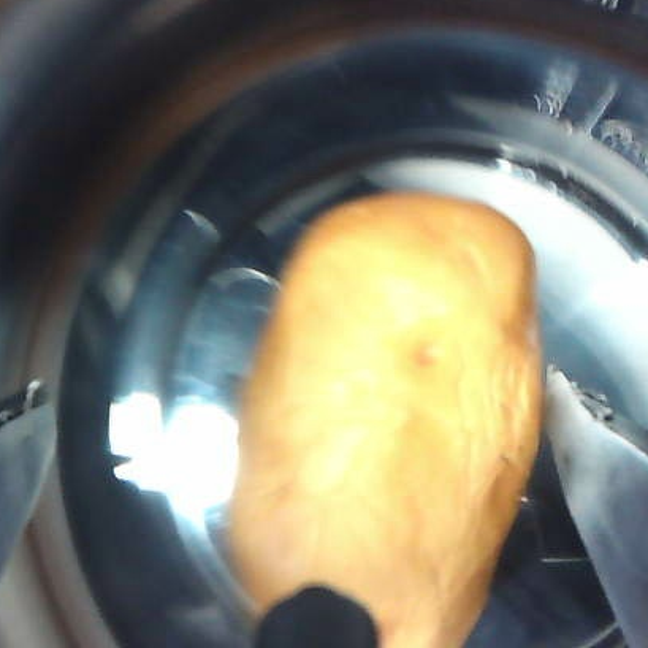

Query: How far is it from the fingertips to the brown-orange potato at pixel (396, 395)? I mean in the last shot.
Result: approx. 2.7 cm
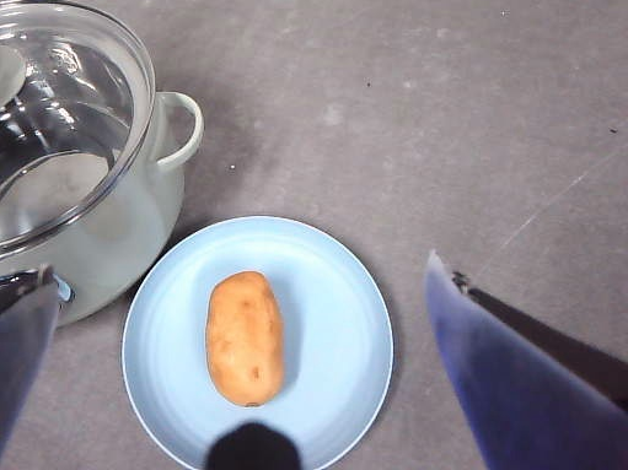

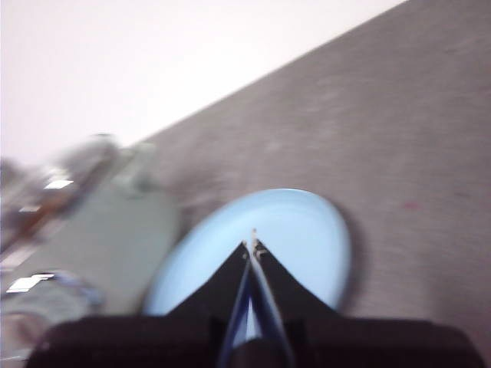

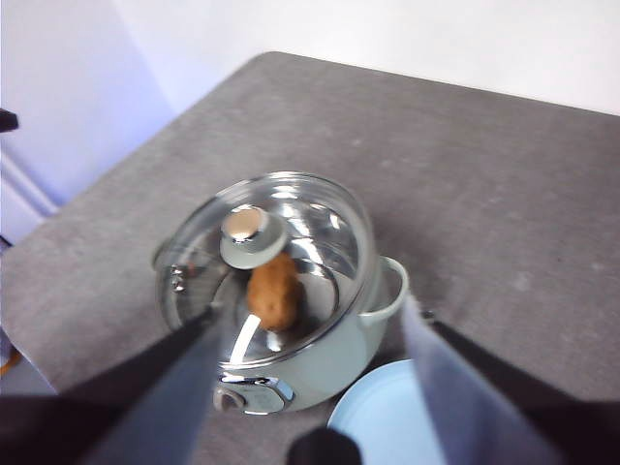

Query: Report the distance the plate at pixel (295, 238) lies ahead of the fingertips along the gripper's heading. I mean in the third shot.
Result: approx. 16.5 cm
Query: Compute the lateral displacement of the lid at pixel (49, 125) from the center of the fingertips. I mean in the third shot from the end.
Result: left 18.0 cm
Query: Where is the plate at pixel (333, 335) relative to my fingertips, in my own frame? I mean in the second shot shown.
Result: right 6.9 cm; down 19.8 cm; forward 23.6 cm
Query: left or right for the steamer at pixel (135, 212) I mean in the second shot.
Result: left
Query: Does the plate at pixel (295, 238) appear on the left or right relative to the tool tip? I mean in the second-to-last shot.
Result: right
